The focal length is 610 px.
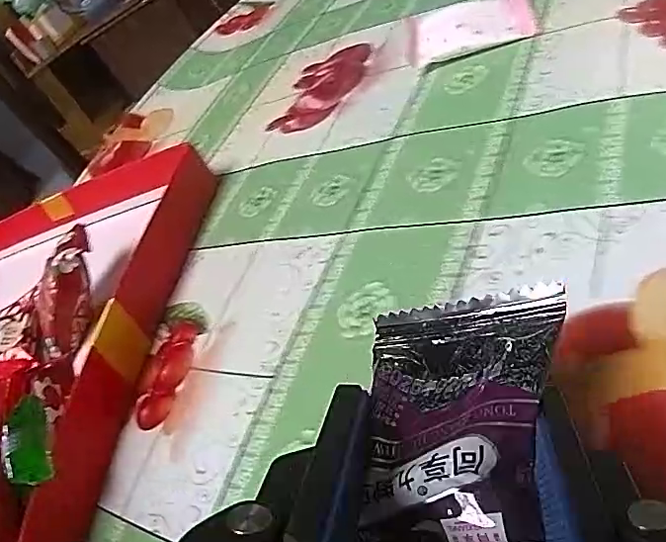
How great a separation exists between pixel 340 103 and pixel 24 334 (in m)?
0.215

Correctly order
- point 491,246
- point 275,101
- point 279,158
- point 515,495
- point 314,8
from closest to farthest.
point 515,495, point 491,246, point 279,158, point 275,101, point 314,8

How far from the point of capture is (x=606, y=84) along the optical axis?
21.9 cm

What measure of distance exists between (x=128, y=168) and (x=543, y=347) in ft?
0.984

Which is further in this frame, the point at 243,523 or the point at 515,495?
the point at 515,495

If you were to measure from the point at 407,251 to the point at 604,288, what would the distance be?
0.076 m

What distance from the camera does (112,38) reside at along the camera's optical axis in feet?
5.375

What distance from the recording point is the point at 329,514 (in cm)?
8.2

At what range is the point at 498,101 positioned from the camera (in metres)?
0.250

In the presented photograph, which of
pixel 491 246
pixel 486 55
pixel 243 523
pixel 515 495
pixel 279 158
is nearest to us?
pixel 243 523

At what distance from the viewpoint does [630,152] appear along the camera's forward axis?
0.188 metres

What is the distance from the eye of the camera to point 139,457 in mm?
223

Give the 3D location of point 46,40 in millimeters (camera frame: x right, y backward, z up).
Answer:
(-1009, -1812, 756)

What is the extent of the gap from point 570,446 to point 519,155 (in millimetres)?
150

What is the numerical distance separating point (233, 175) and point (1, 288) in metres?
0.213

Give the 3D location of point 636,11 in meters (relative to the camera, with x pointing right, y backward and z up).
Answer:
(0.140, -0.242, 0.123)

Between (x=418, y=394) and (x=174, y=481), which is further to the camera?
(x=174, y=481)

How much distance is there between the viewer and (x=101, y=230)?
0.367m

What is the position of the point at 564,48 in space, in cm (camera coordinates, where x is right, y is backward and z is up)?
(10.4, -25.2, 10.3)

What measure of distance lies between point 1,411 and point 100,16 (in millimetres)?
1719

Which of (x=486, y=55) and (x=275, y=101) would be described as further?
(x=275, y=101)

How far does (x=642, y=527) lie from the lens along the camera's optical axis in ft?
0.231

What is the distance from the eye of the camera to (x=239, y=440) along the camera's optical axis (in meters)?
0.201
